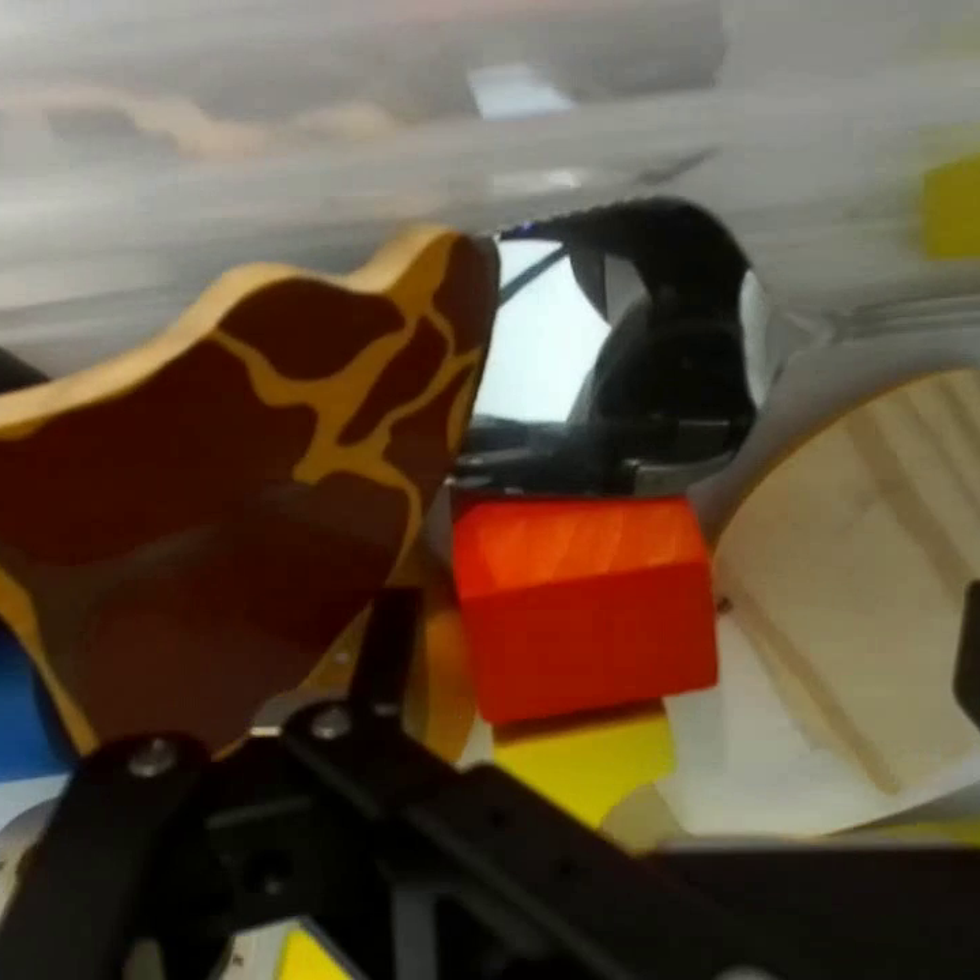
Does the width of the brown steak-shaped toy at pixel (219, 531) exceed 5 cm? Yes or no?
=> yes
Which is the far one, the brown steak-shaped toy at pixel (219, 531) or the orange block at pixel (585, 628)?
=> the orange block
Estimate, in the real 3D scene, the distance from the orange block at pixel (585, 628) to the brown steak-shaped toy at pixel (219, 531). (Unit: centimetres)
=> 6.2 cm
